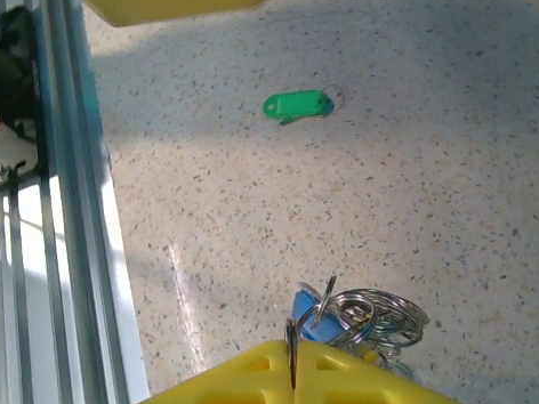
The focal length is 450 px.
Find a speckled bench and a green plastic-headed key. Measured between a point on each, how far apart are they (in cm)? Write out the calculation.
Speckled bench: pixel (492, 172), depth ~ 29.0 cm
Green plastic-headed key: pixel (296, 103), depth ~ 33.6 cm
Offset in the image plane ~ 13.9 cm
Depth offset = 33.6 - 29.0 = 4.6 cm
Distance = sqrt(offset in the image plane**2 + depth offset**2) = sqrt(13.9**2 + 4.6**2) = 14.6 cm
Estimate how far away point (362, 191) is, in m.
0.306
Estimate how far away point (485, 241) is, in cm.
27.6
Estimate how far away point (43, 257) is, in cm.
34.3
